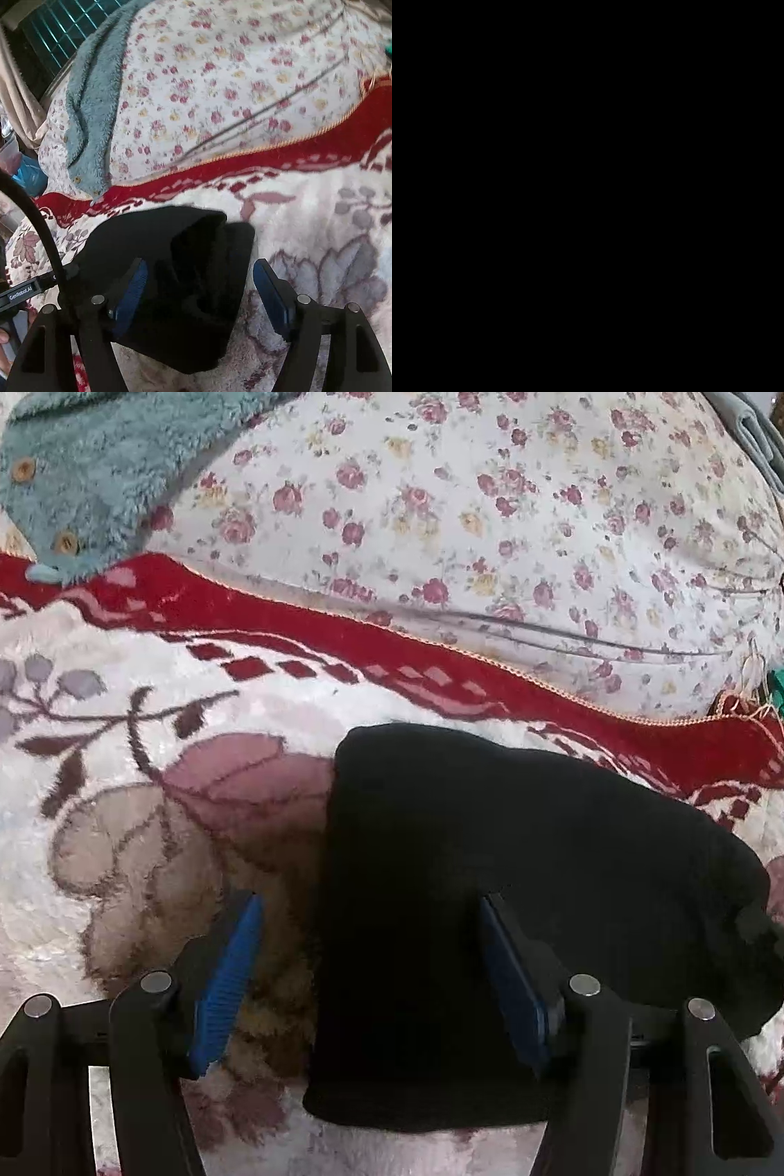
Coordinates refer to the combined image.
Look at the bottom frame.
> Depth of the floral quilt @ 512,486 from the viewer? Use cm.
I'd estimate 35.3 cm.
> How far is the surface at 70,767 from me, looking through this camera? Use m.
About 0.143 m.
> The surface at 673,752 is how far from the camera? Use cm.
Estimated at 47.0 cm.
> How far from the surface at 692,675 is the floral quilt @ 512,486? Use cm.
roughly 34.4 cm
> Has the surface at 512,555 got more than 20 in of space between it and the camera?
No
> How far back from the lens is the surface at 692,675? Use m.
I'd say 0.467 m.
